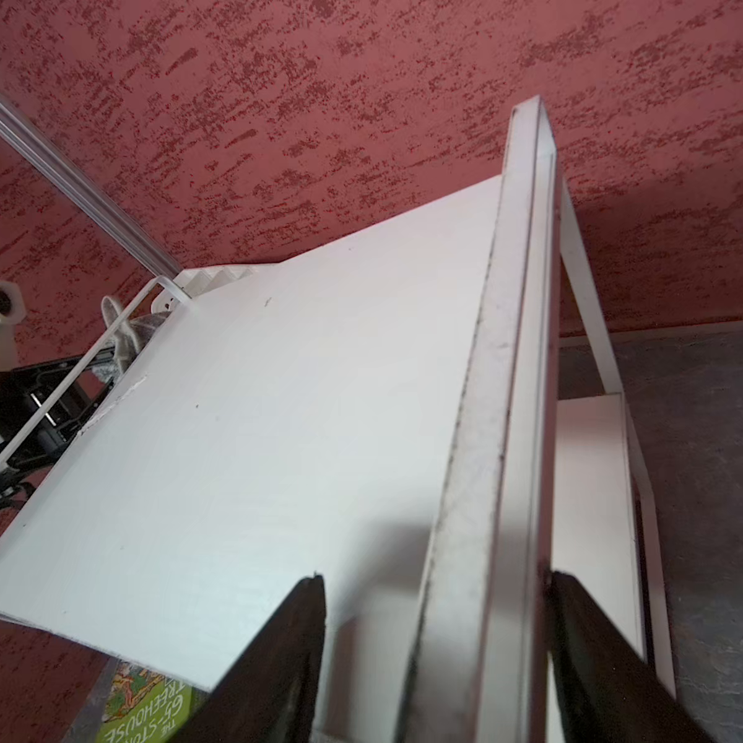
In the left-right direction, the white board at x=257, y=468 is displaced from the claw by 60 millimetres to the left.
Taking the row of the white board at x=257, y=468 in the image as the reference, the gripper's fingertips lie below it.
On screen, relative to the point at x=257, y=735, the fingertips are higher.
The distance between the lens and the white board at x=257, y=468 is 143 millimetres.
